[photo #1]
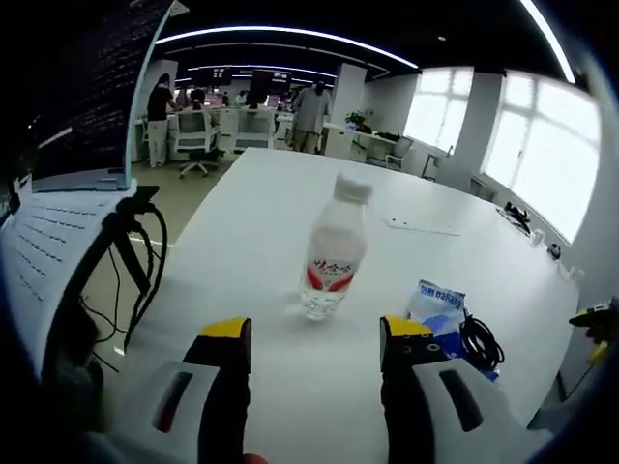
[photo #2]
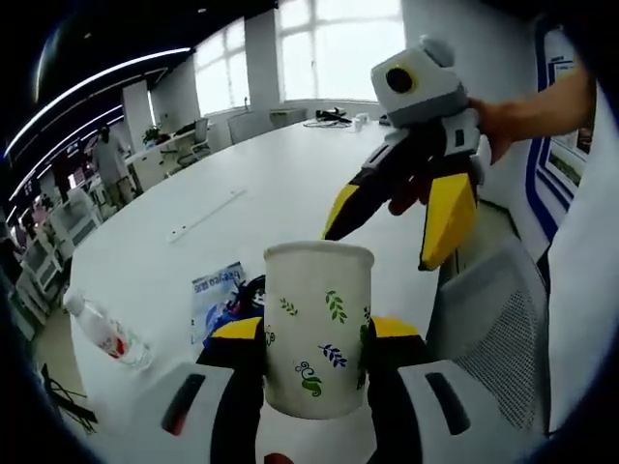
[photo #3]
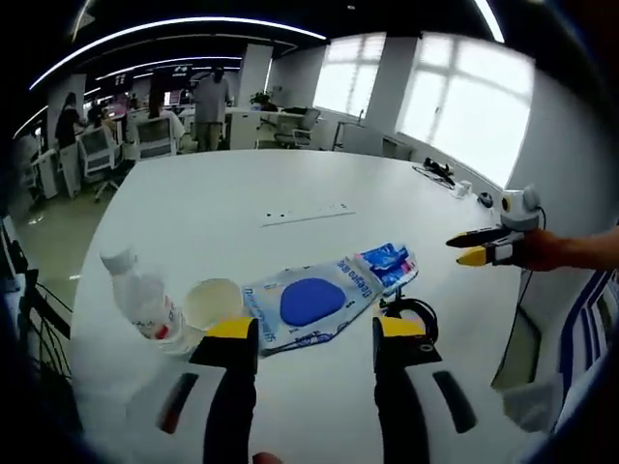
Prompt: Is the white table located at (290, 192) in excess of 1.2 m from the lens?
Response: no

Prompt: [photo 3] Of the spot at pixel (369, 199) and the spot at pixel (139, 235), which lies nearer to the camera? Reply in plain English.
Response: The closer one is the spot at pixel (139, 235).

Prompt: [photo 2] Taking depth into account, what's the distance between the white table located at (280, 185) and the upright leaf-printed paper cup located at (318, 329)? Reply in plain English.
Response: approx 0.6 m

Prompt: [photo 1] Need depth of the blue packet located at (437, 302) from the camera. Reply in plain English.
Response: Maybe 0.3 m.

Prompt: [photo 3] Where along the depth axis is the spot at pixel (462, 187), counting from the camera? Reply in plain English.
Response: Its depth is about 1.2 m.

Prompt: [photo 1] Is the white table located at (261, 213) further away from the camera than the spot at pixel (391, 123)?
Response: no

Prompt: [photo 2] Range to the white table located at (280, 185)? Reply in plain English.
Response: Its depth is about 0.6 m.

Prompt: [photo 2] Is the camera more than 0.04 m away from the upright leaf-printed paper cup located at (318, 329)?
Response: yes

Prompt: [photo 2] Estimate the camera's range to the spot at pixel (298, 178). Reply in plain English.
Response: It's 0.7 m away.

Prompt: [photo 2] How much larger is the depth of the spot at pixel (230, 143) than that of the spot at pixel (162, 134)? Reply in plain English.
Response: The spot at pixel (230, 143) is 0.8 m farther back.

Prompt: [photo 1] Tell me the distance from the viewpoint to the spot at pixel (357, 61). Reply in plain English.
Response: Depth: 3.9 m.

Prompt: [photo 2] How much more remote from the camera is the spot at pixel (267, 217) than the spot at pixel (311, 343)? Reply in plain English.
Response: The spot at pixel (267, 217) is farther by 0.4 m.

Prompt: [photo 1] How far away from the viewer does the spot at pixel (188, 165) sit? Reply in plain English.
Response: 2.3 m, roughly.

